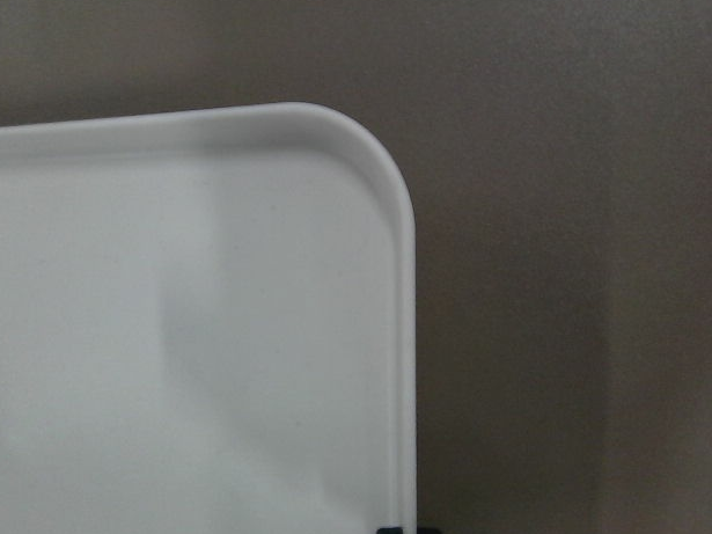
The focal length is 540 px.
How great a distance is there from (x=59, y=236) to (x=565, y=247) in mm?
185

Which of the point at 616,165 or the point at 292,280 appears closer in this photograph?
the point at 616,165

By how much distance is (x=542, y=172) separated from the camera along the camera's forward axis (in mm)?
171

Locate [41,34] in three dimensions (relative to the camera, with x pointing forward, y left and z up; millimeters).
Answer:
(215, 126, 93)

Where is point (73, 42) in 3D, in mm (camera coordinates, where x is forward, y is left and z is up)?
(211, 111, 88)

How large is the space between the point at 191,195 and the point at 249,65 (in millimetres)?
51

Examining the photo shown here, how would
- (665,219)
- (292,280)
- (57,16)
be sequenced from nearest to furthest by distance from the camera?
(665,219) → (292,280) → (57,16)

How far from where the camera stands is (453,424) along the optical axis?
0.18m

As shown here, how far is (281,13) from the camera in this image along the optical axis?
0.622 ft

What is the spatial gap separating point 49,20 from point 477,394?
218mm

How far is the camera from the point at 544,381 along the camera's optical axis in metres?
0.17

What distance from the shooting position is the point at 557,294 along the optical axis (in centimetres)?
17.2

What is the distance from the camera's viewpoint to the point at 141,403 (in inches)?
7.86

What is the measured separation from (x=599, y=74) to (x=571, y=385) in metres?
0.10

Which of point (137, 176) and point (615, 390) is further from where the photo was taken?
point (137, 176)

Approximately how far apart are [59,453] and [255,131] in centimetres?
14.4

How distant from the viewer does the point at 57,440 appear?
0.21m

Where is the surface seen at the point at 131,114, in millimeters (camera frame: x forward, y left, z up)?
(206, 86, 59)

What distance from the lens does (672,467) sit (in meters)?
0.17

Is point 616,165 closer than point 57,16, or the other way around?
point 616,165

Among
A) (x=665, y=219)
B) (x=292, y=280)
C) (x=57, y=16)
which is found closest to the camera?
(x=665, y=219)

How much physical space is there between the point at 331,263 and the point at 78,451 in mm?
122

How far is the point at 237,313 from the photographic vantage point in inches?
7.59
